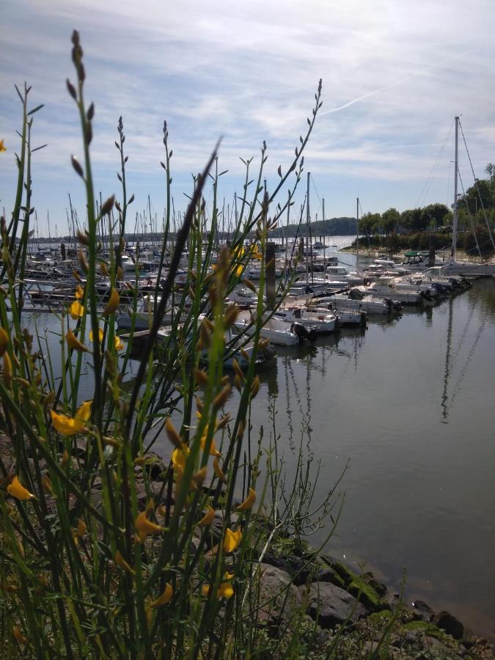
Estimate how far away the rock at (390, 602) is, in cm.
573.8
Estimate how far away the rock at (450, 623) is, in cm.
527.7
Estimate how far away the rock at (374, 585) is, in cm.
601.2
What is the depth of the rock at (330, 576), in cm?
582.8
